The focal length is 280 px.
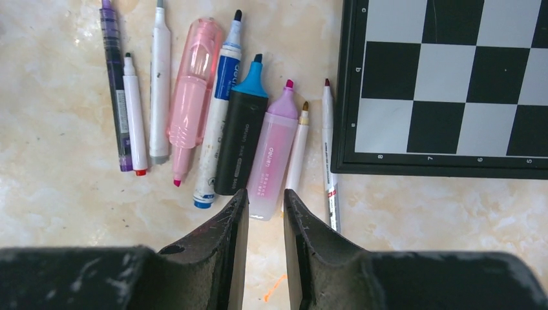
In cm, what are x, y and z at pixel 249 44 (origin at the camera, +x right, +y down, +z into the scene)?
(-1.7, -7.8, 19.4)

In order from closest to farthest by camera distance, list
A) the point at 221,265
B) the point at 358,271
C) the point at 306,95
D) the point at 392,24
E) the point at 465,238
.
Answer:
the point at 358,271
the point at 221,265
the point at 392,24
the point at 306,95
the point at 465,238

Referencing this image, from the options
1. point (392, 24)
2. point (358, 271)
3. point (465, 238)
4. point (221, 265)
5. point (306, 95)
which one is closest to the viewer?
point (358, 271)

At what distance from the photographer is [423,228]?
22.7 cm

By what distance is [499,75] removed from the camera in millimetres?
181

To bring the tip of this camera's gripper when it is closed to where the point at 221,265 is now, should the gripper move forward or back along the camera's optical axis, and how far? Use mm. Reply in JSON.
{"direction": "back", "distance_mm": 77}

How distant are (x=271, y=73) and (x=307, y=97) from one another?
3.1cm

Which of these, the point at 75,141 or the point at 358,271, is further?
the point at 75,141

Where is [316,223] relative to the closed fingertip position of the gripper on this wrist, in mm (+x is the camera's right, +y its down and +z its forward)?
(19, 3, -52)

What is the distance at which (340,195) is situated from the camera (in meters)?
0.22

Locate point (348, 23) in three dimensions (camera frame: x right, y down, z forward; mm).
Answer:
(47, -83, 174)

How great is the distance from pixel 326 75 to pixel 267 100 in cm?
4.6

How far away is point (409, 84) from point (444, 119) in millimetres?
35

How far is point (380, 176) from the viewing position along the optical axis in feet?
0.71

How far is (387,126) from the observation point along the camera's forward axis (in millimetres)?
187

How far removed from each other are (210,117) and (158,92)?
40mm

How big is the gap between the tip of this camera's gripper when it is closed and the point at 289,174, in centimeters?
5.9

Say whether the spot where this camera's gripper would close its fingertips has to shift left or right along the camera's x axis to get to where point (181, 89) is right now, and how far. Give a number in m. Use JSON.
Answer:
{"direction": "left", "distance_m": 0.058}

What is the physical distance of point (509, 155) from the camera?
0.635ft

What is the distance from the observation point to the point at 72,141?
0.21 metres

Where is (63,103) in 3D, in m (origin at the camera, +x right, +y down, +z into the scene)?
(-0.153, -0.039, 0.200)

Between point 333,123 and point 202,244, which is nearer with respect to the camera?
point 202,244

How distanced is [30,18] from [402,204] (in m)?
0.30

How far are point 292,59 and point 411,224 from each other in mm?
161

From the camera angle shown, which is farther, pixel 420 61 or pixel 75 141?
pixel 75 141

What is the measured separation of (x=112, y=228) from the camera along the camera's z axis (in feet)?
0.73

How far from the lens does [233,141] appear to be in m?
0.19
